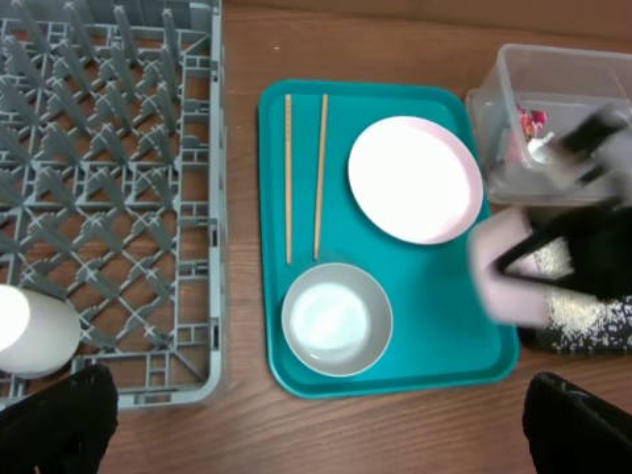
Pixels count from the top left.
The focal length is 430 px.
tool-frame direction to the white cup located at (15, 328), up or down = down
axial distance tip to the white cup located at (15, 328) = 19.6 cm
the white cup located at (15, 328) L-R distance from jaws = left by 24.1 cm
